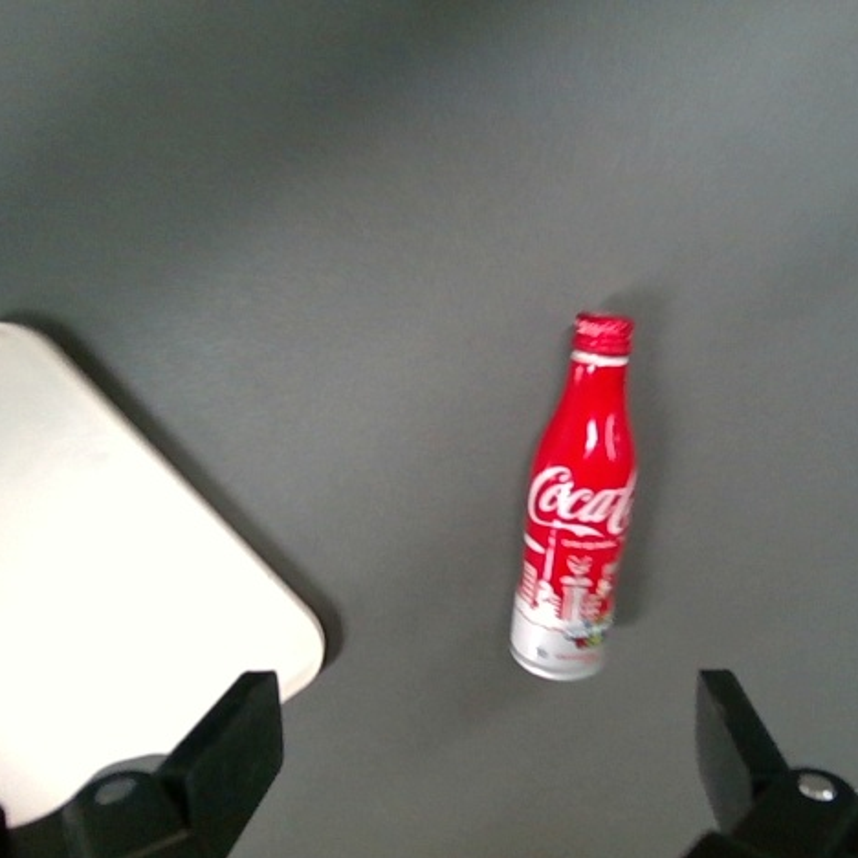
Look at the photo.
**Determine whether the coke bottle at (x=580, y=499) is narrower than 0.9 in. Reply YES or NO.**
NO

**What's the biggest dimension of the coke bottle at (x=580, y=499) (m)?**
0.186 m

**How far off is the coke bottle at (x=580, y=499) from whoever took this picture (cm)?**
32.8 cm

